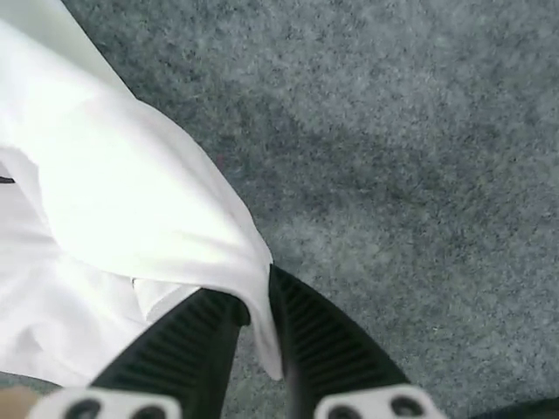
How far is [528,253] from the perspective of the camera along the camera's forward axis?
26.7cm

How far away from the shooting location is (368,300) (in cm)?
26.0

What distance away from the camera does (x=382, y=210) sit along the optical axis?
24.6cm

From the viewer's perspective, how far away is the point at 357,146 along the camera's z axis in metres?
0.236

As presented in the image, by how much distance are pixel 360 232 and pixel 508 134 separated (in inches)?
4.32

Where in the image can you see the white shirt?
[114, 201]

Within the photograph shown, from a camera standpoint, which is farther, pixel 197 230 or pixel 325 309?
pixel 197 230

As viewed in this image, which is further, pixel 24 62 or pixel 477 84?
pixel 477 84

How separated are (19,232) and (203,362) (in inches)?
6.55

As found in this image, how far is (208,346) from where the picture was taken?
94 mm

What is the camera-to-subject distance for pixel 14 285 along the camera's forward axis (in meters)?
0.205

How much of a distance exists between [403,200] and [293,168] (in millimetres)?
73

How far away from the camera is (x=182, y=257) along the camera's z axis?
132mm

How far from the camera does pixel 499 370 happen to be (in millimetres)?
285

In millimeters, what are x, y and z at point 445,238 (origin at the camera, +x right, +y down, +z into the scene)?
(102, 19, 256)

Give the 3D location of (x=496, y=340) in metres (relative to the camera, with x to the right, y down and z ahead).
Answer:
(0.147, 0.092, 0.278)

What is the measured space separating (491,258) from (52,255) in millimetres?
266

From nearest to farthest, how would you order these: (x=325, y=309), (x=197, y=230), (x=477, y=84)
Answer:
(x=325, y=309) → (x=197, y=230) → (x=477, y=84)
